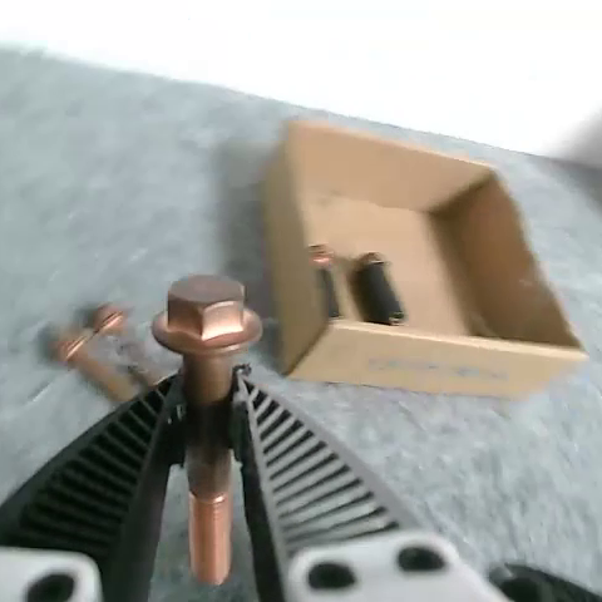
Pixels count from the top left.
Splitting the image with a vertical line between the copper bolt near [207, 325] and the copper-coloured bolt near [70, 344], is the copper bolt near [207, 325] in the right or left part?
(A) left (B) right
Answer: B
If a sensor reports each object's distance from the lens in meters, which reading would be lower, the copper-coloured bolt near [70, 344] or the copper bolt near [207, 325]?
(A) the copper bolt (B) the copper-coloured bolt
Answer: A
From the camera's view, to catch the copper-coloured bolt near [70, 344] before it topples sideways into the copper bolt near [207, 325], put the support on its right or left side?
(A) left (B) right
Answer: B
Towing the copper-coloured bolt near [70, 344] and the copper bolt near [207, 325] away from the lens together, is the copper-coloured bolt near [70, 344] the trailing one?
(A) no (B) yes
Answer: A
